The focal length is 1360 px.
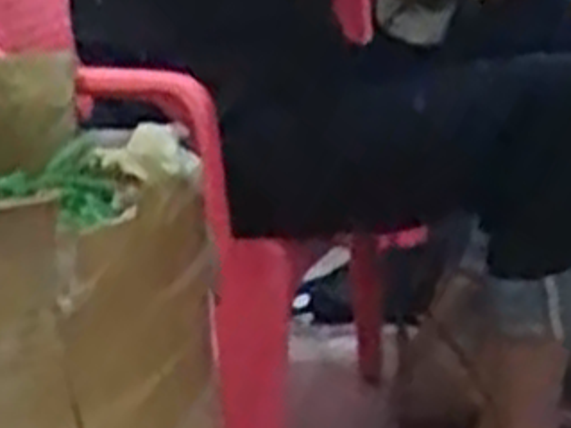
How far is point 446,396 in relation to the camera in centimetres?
148.3

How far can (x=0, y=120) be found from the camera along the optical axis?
4.212ft

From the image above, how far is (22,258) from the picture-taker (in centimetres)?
85.3

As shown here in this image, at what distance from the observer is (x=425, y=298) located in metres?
1.576

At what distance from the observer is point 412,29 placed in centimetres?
168.3

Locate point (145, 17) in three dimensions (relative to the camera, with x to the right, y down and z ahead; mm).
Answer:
(-136, -191, 1326)

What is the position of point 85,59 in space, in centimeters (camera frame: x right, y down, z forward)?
(-19.8, -15.2, 134.6)

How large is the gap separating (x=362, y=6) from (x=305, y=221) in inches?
25.22

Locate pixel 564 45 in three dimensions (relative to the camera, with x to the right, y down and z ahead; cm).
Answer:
(24.6, -14.8, 124.5)

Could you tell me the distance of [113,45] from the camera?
1343mm

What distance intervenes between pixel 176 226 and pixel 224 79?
0.299 metres

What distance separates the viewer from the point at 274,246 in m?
1.325

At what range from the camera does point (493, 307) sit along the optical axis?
1.386 meters

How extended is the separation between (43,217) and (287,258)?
509 mm

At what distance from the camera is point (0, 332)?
0.851 metres
